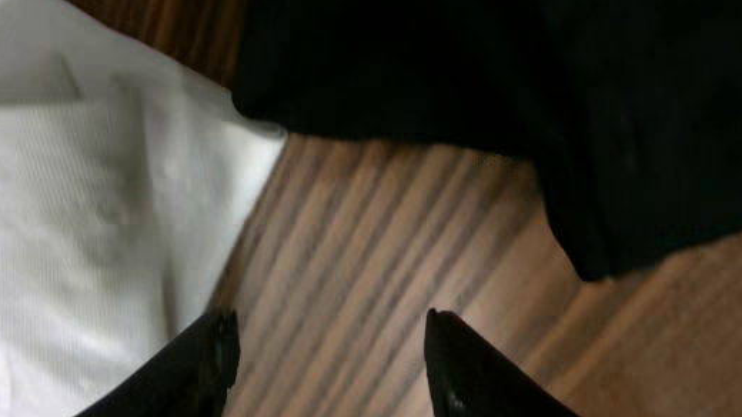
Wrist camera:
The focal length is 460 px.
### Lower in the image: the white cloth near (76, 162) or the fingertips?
the fingertips

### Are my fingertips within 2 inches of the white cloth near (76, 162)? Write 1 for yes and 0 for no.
0

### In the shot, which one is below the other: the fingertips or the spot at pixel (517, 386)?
the spot at pixel (517, 386)

